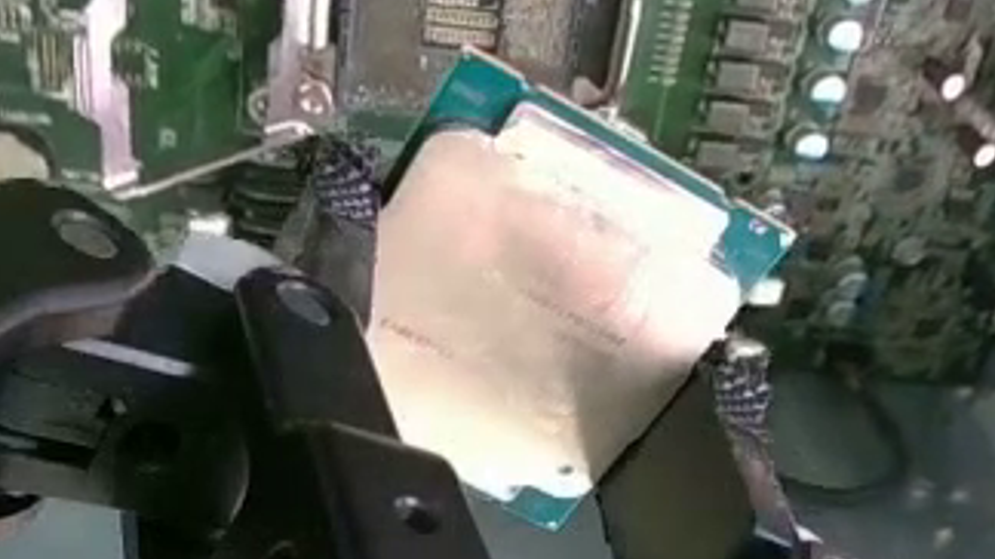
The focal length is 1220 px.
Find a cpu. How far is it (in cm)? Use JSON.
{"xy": [560, 305], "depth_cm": 14.4}
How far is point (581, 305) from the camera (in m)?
0.14
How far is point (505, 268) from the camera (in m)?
0.14
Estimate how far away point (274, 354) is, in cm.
10.1
